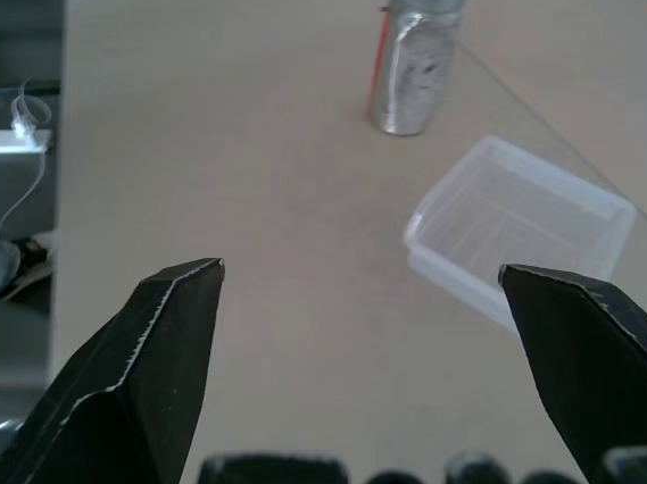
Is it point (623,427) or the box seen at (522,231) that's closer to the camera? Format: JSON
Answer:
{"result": "point (623,427)"}
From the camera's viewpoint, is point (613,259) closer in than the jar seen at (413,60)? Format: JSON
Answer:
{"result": true}
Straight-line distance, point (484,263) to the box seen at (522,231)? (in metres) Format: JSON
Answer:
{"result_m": 0.043}
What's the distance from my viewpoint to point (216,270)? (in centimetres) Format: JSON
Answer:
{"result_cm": 9.8}
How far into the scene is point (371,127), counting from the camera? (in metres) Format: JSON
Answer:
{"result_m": 0.374}
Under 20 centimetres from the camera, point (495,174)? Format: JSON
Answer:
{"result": false}
